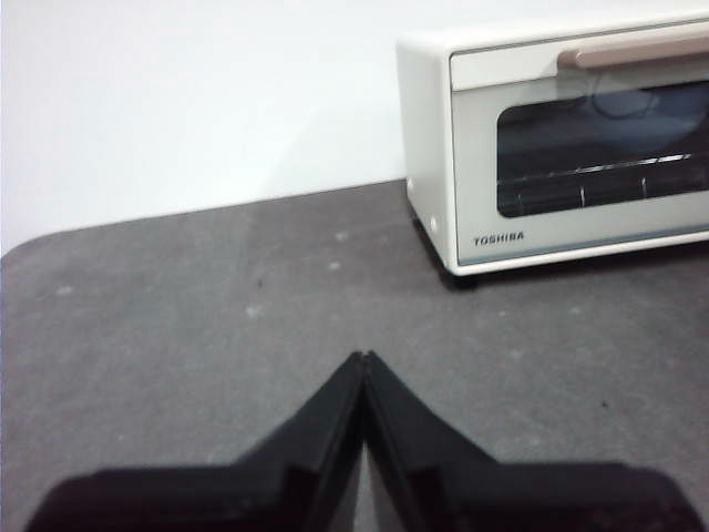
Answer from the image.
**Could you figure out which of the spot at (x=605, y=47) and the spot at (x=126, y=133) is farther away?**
The spot at (x=126, y=133), by depth.

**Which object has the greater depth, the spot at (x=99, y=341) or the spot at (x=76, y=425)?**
The spot at (x=99, y=341), I'd say.

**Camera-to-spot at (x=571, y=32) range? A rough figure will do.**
Close to 33 centimeters.

